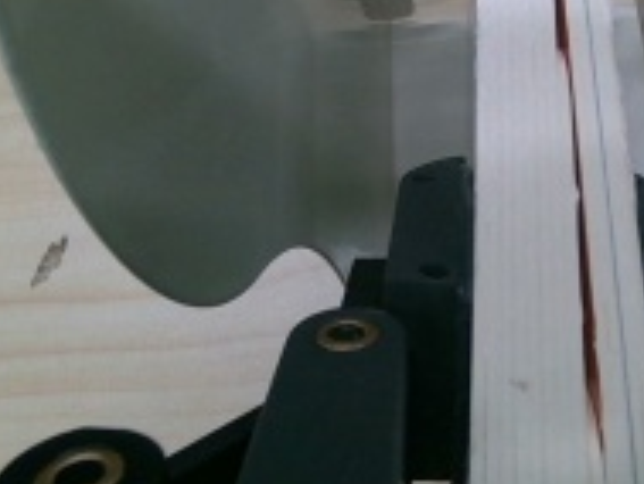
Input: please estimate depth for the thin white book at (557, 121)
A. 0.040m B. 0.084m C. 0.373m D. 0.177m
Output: B. 0.084m
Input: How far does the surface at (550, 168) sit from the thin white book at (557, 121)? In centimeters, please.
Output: 0.7cm
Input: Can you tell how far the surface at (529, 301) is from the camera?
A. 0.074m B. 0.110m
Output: A. 0.074m
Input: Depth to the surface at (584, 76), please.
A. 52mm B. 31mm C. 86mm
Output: C. 86mm
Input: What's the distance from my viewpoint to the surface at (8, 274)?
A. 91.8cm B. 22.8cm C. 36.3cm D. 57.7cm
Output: B. 22.8cm
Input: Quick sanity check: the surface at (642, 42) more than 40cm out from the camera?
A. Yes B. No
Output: B. No
